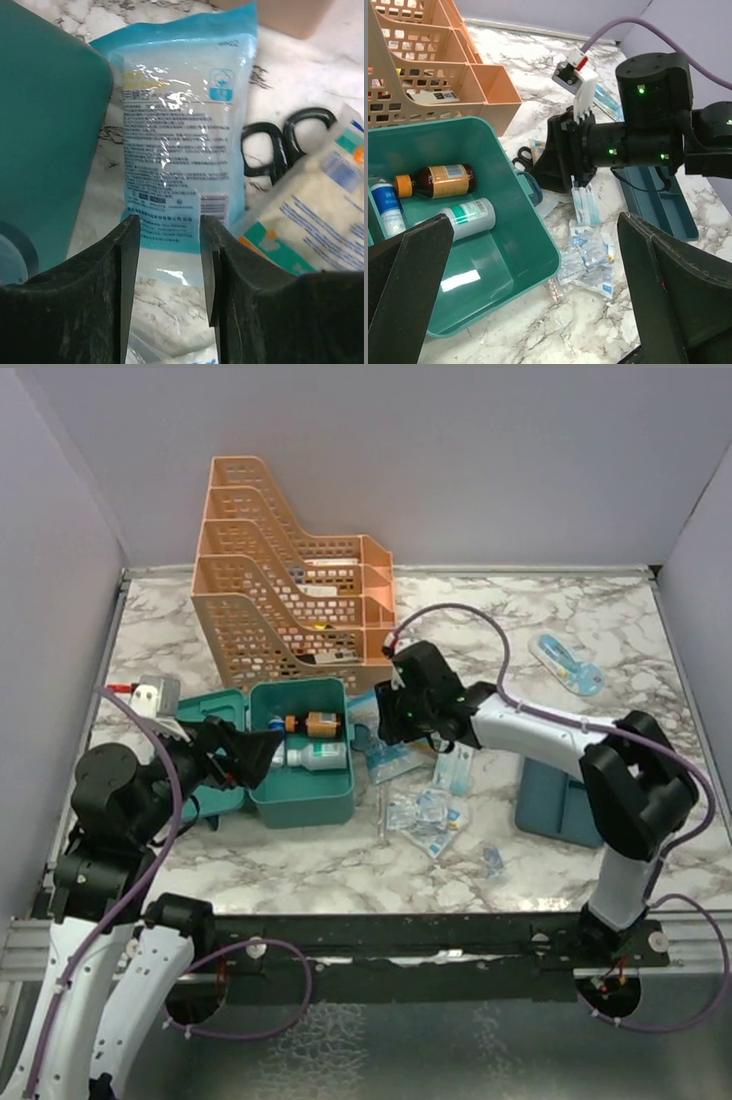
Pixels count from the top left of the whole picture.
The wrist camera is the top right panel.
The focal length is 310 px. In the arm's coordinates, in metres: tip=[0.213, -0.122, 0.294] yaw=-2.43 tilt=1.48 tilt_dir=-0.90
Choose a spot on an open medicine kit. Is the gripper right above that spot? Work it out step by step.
Open medicine kit: pixel (501, 260)
Going straight down, the gripper lands at: (432, 317)
Gap right in the picture ≈ 0.078 m
Gap up in the picture ≈ 0.081 m
Picture right, in the arm's axes = (cos(yaw), sin(yaw)) = (cos(-2.43), sin(-2.43)) = (-0.757, -0.653)
Picture up, in the arm's axes = (-sin(yaw), cos(yaw)) = (0.653, -0.757)
Move = gap right * picture right + gap up * picture up = 0.078 * (-0.757, -0.653) + 0.081 * (0.653, -0.757) = (-0.006, -0.112) m
New position = tip + move = (0.213, -0.122) + (-0.006, -0.112) = (0.207, -0.234) m
Length of the move = sqrt((-0.006)^2 + (-0.112)^2) = 0.112 m
Lined up (within 0.02 m)? 0.112 >= 0.02, so no
